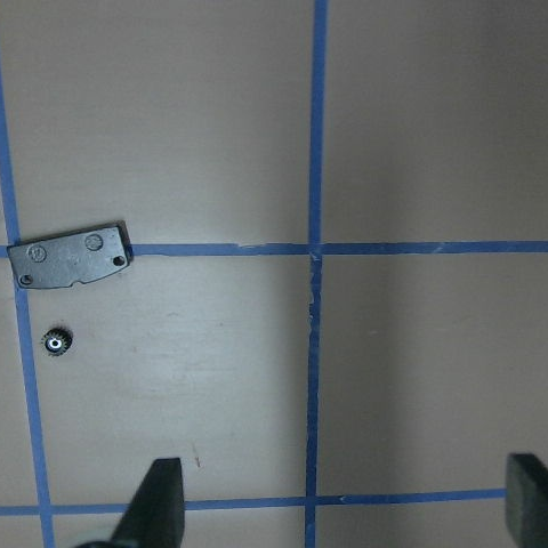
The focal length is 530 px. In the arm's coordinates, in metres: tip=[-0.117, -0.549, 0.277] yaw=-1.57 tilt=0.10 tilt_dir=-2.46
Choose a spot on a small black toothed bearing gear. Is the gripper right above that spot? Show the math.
Small black toothed bearing gear: at (57, 341)
Where the gripper would land: (295, 279)
Error right in the image ≈ -0.196 m
Error up in the image ≈ -0.044 m
Image right, in the arm's axes = (cos(yaw), sin(yaw)) = (cos(-1.57), sin(-1.57)) = (0.001, -1.000)
Image up, in the arm's axes = (-sin(yaw), cos(yaw)) = (1.000, 0.001)
Move = error right × image right + error up × image up = -0.196 × (0.001, -1.000) + (-0.044) × (1.000, 0.001) = (-0.044, 0.196) m
Goal = tip + move = (-0.117, -0.549) + (-0.044, 0.196) = (-0.161, -0.353) m
Length of the move = √((-0.044)² + 0.196²) = 0.201 m
Lined up (within 0.02 m)? 0.201 ≥ 0.02, so no
